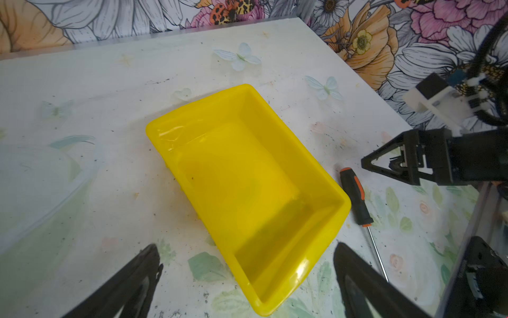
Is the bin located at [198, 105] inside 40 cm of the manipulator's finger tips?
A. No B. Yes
B.

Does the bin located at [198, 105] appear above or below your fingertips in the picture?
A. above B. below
A.

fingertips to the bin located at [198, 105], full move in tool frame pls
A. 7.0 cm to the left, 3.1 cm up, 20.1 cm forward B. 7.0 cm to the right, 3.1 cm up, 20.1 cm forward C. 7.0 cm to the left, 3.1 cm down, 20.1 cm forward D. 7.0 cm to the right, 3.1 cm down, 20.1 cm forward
A.

